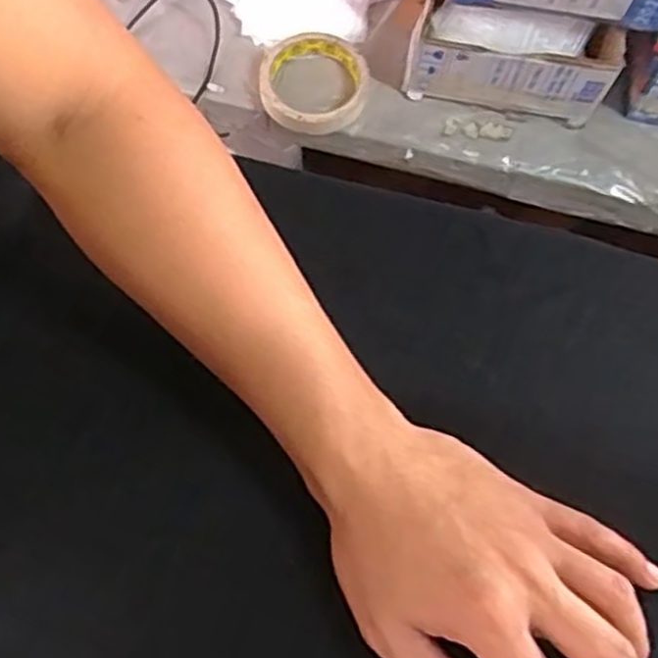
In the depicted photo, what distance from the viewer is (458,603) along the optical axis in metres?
0.34

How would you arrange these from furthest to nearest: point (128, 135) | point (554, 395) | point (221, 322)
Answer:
point (554, 395)
point (221, 322)
point (128, 135)

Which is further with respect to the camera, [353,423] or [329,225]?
[329,225]

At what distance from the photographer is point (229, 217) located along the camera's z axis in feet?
1.09

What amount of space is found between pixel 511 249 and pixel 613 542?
0.519 feet

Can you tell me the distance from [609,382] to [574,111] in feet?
0.95

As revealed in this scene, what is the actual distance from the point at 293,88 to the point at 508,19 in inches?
7.40

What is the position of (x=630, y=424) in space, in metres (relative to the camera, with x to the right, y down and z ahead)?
(0.151, 0.043, 0.412)

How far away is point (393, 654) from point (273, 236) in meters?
0.19

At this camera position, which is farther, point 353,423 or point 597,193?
point 597,193

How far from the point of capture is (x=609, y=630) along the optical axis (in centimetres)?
34.6

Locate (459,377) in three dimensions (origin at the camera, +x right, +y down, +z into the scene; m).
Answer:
(0.067, 0.022, 0.416)

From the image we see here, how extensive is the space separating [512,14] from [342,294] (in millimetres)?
307

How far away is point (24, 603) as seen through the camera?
373 millimetres

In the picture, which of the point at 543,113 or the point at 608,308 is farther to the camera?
the point at 543,113

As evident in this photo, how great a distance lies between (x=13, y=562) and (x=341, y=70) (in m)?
0.46

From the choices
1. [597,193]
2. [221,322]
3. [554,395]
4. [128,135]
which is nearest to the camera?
[128,135]

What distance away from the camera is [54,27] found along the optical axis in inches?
10.66

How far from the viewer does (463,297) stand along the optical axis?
0.43 m

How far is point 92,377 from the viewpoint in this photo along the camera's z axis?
40.5 centimetres

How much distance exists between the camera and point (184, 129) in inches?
12.41

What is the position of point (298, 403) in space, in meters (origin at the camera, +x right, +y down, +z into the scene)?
(-0.016, 0.031, 0.349)

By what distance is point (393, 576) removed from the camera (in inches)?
13.57
